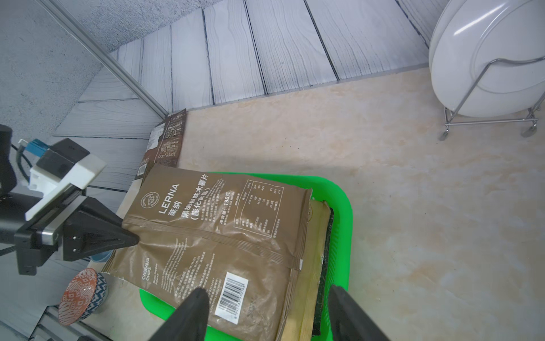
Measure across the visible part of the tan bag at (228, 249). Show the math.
True span ~ 25.6 cm
Edges: (124, 218), (299, 271)
Span in pixels = sqrt((299 - 124)**2 + (271 - 218)**2) = 183 px
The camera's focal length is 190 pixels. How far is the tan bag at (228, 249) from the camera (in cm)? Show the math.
Depth = focal length * true span / span in pixels = 190 * 25.6 / 183 = 26.6 cm
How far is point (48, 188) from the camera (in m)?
0.221
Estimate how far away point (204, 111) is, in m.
0.705
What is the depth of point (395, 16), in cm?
41.6
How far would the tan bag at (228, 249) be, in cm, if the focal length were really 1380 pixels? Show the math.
Depth = focal length * true span / span in pixels = 1380 * 25.6 / 183 = 193.0 cm
